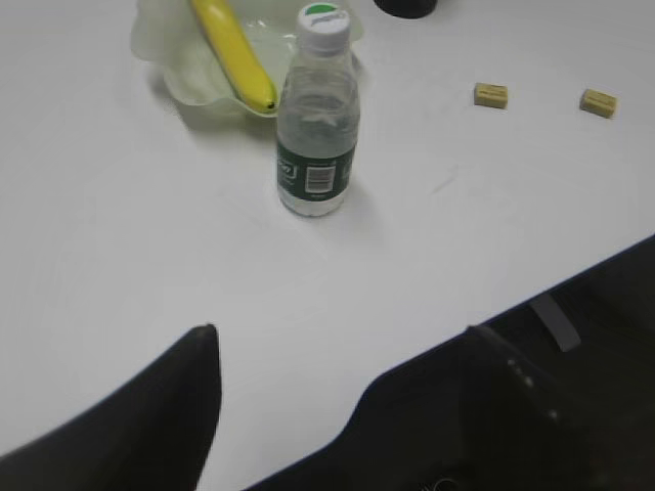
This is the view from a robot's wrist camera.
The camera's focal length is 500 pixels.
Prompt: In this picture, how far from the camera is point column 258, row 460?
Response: 31.6 cm

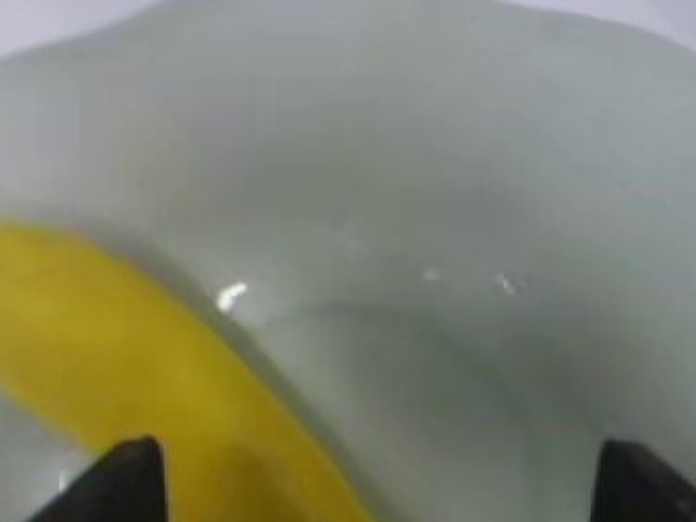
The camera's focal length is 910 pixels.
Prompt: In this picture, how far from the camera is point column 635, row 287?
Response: 18.9 cm

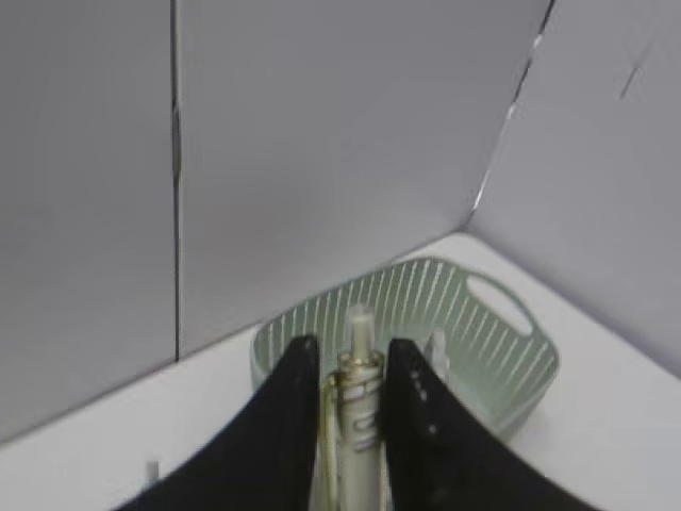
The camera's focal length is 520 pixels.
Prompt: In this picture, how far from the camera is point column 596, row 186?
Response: 55.0 cm

